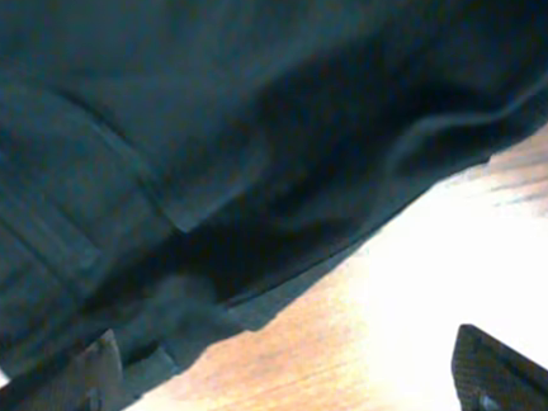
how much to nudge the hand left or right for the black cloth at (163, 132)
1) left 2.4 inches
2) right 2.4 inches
1) left 2.4 inches
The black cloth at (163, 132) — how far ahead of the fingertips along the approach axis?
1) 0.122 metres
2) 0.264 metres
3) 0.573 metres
1) 0.122 metres
